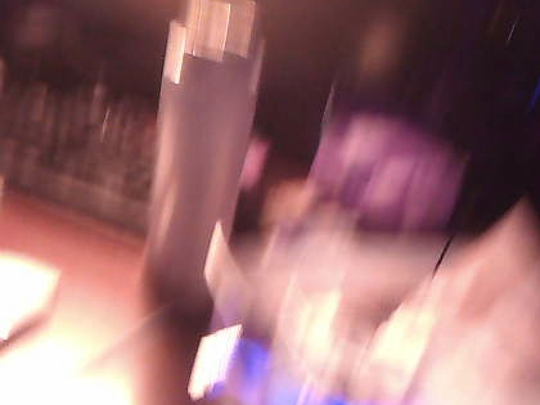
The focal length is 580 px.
The point at (192, 336) lies at roughly 42.8 cm from the camera.
Looking at the point at (392, 327) and the point at (467, 35), the camera sits closer to the point at (392, 327).
From the viewpoint of this photo, the point at (469, 5) is 69.0 cm away.
Measured from the camera, the closer of the point at (324, 162) and the point at (504, 301) is the point at (504, 301).
In the real scene, the point at (392, 327) and the point at (44, 255) are separated by 29.3 cm, point to point.
The point at (324, 162) and the point at (467, 35) are 24.7 cm apart.
